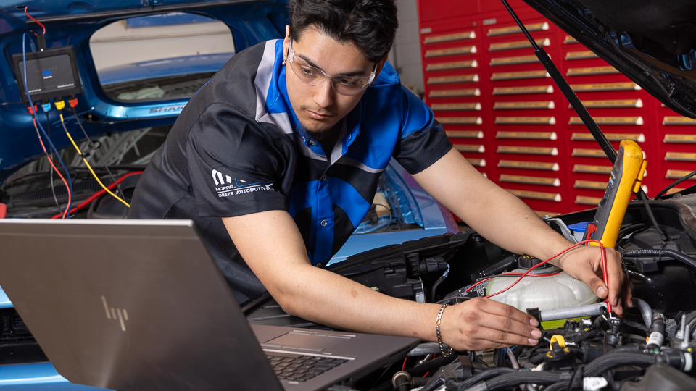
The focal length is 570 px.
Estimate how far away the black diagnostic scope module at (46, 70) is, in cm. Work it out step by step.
Endpoints: (16, 79), (77, 67)
True size ≈ 21.1 cm
Apparent size = √((77 − 16)² + (79 − 67)²) = 62 px
Distance = focal length × true size / apparent size = 570 × 21.1 / 62 = 194.0 cm
